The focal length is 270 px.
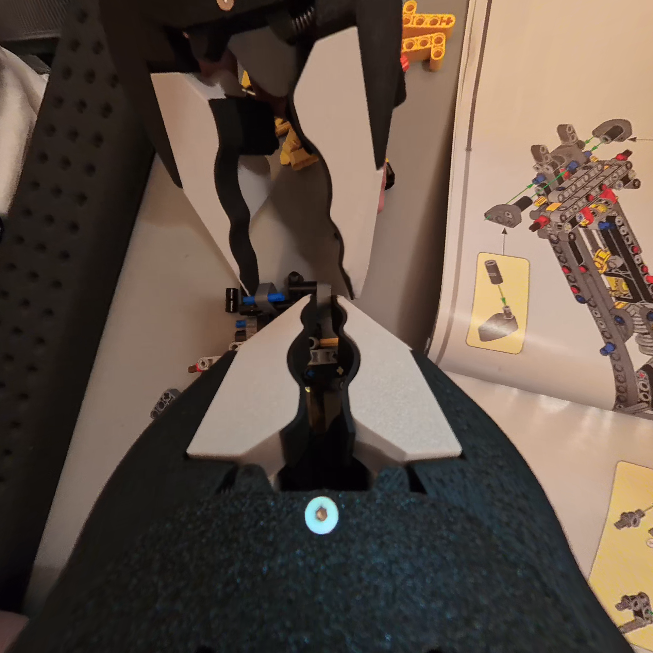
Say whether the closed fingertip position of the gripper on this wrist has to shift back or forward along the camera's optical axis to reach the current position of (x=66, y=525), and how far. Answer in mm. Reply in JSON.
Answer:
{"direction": "forward", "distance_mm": 59}

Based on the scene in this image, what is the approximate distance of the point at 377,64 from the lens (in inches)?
3.43

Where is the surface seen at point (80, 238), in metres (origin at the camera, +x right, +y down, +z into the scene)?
(-0.176, -0.062, 0.195)

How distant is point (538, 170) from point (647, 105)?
5.9 centimetres

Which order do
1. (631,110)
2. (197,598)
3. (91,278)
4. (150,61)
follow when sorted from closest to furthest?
(197,598) < (150,61) < (631,110) < (91,278)

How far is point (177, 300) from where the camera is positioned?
199mm

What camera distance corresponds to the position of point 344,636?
37 millimetres

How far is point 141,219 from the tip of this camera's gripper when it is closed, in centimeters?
16.6

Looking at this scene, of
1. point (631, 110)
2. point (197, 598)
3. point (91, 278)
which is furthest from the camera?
point (91, 278)

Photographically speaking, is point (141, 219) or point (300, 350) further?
point (141, 219)

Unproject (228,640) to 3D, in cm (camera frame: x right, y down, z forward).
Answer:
(-1.3, 4.3, 3.7)

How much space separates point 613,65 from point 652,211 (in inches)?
3.20

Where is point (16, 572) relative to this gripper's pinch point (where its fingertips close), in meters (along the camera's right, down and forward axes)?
(-0.235, 0.202, 0.057)

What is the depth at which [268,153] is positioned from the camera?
14.4 cm

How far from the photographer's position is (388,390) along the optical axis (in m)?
0.080

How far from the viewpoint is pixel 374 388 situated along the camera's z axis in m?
0.080

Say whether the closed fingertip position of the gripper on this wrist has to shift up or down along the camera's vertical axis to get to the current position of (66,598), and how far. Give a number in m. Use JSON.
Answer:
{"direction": "down", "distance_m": 0.058}

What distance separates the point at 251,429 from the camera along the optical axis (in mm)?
69

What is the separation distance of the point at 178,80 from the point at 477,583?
16.1 centimetres

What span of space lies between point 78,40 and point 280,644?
13.74 inches

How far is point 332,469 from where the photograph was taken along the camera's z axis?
16.5 cm

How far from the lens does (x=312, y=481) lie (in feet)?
0.543

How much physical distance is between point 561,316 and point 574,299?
0.011 m

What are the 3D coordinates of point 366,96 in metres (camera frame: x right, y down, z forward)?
(0.014, -0.077, 0.092)

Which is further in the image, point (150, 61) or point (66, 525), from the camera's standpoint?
point (66, 525)

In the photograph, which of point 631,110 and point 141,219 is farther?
point 141,219

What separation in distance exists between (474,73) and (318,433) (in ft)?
0.747
